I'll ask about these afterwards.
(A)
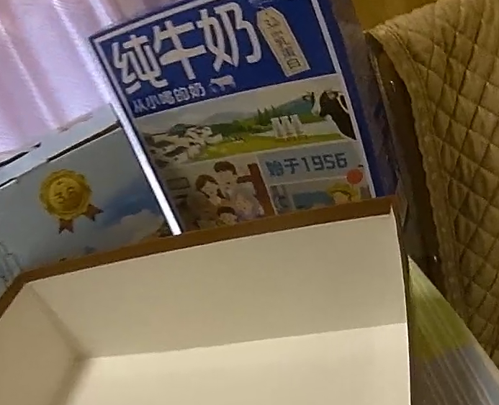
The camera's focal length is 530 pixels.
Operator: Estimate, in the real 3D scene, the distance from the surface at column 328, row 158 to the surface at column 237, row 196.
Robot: 10.4cm
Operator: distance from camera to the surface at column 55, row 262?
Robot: 45.5cm
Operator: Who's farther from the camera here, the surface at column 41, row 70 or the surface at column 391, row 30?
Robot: the surface at column 41, row 70
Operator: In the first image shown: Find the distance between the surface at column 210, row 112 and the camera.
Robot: 48.5cm
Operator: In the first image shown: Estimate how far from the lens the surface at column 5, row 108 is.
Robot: 133.0cm
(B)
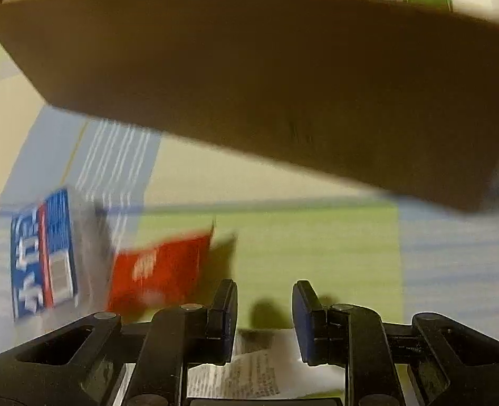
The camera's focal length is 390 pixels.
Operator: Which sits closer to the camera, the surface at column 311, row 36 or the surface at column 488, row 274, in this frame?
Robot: the surface at column 311, row 36
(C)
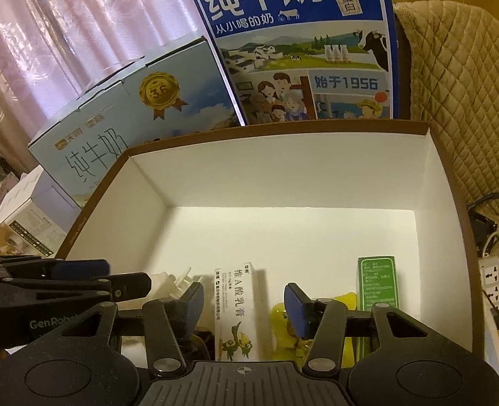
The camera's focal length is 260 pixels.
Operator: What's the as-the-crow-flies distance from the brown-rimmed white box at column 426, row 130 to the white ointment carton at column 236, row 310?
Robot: 23.1cm
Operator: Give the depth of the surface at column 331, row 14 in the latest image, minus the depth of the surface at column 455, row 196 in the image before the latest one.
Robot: 4.3cm
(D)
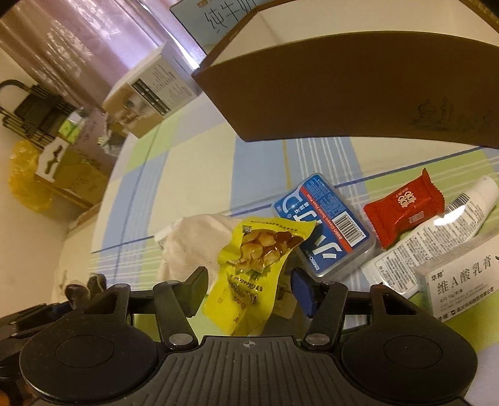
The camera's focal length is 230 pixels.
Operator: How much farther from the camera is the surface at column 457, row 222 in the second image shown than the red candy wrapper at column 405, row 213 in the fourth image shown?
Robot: 3.8cm
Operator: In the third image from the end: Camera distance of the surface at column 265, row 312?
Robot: 18.6cm
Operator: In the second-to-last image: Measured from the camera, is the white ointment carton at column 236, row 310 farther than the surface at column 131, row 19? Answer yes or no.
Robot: no
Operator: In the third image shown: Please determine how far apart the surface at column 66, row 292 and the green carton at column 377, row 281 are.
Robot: 20.0cm
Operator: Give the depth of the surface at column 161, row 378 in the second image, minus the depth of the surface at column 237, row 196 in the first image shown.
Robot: -45.9cm
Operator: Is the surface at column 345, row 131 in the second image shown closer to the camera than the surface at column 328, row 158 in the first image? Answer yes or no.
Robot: yes
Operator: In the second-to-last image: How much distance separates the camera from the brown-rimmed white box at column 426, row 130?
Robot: 18.3cm
